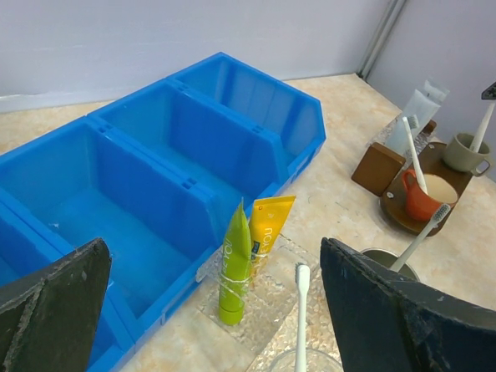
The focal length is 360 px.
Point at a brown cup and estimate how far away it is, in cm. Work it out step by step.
Location: (463, 160)
Endpoints: (448, 143), (489, 168)
Apparent span = √((489 − 448)² + (168 − 143)²) = 48 px
Physical span ≈ 8.4 cm
Distance = focal length × physical span ÷ apparent span = 360 × 8.4 ÷ 48 = 63.0 cm
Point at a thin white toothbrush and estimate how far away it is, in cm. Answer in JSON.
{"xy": [411, 124], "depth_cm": 56.6}
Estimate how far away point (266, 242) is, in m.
0.39
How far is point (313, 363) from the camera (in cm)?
39.6
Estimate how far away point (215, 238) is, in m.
0.42
